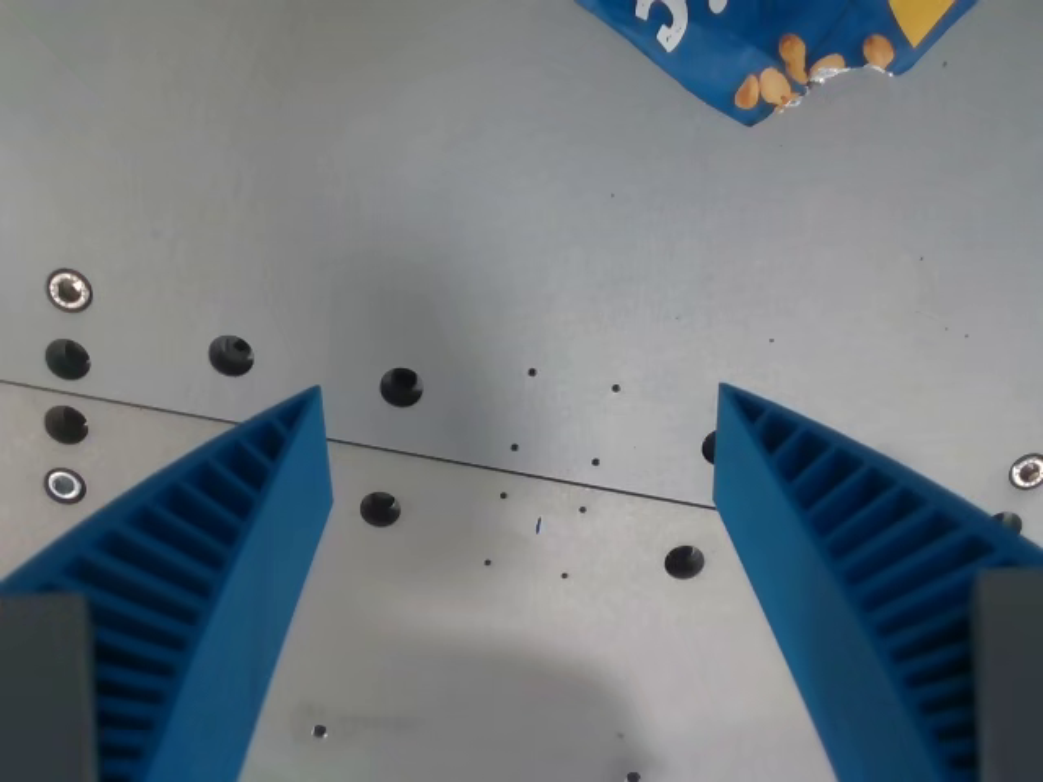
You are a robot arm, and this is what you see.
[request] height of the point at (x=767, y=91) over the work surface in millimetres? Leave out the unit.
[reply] 28
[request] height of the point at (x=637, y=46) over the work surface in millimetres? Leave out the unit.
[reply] 18
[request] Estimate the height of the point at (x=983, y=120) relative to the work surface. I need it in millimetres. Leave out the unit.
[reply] 0
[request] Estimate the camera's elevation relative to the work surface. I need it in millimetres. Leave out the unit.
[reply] 374
